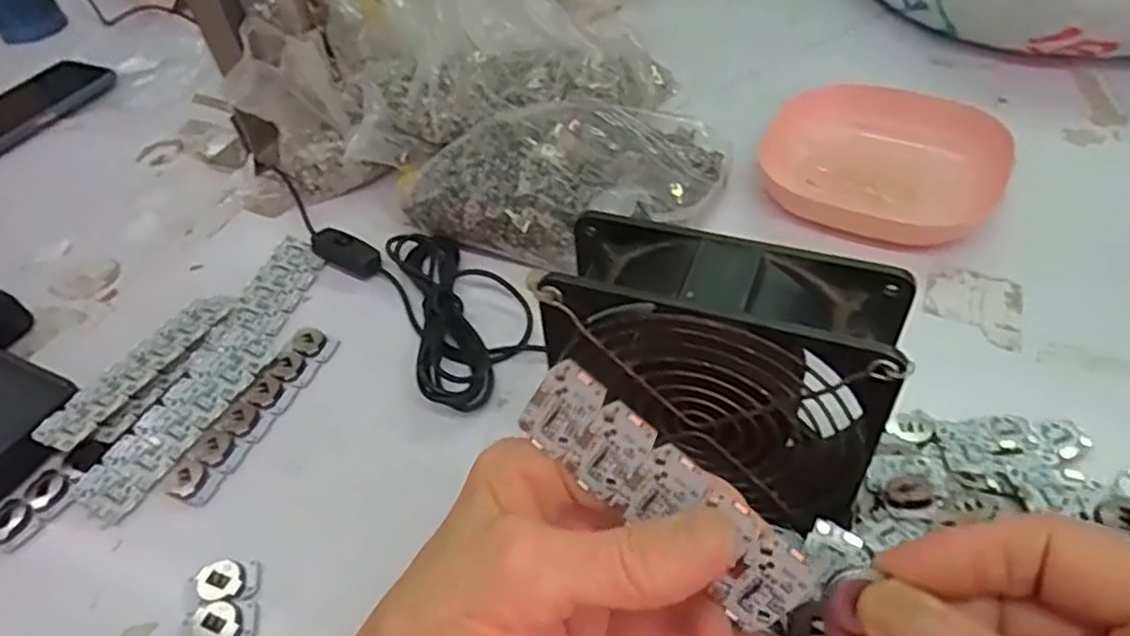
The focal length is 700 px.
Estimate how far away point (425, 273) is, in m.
0.40
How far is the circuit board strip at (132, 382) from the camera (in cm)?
36.0
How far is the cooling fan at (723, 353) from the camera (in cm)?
26.8
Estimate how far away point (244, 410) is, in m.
0.35
